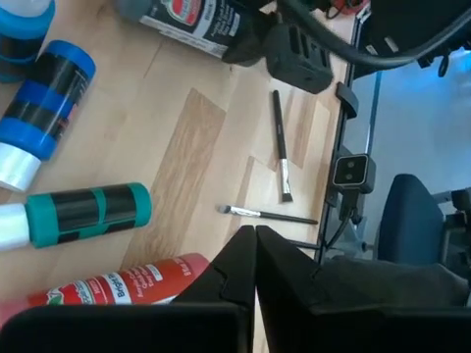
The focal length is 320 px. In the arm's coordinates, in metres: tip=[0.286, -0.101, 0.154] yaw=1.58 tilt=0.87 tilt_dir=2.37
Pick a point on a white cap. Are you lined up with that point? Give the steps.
White cap: at (8, 170)
Where the gripper would land if lowered vertically: (103, 244)
Offset right in the image ≈ -0.067 m
Offset up in the image ≈ 0.040 m
Image right, in the arm's axes = (cos(yaw), sin(yaw)) = (cos(1.58), sin(1.58)) = (-0.009, 1.000)
Image up, in the arm's axes = (-sin(yaw), cos(yaw)) = (-1.000, -0.009)
Move = offset right × image right + offset up × image up = -0.067 × (-0.009, 1.000) + 0.040 × (-1.000, -0.009) = (-0.039, -0.067) m
Goal = tip + move = (0.286, -0.101) + (-0.039, -0.067) = (0.247, -0.168) m
Distance to move = √((-0.039)² + (-0.067)²) = 0.078 m
Lined up (within 0.02 m)? 0.078 ≥ 0.02, so no
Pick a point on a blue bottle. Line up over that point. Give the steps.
Blue bottle: at (10, 23)
Where the gripper would land if lowered vertically: (103, 244)
Offset right in the image ≈ -0.078 m
Offset up in the image ≈ 0.101 m
Image right, in the arm's axes = (cos(yaw), sin(yaw)) = (cos(1.58), sin(1.58)) = (-0.009, 1.000)
Image up, in the arm's axes = (-sin(yaw), cos(yaw)) = (-1.000, -0.009)
Move = offset right × image right + offset up × image up = -0.078 × (-0.009, 1.000) + 0.101 × (-1.000, -0.009) = (-0.100, -0.079) m
Goal = tip + move = (0.286, -0.101) + (-0.100, -0.079) = (0.186, -0.180) m
Distance to move = √((-0.100)² + (-0.079)²) = 0.127 m
Already lined up (within 0.02 m)? 0.127 ≥ 0.02, so no
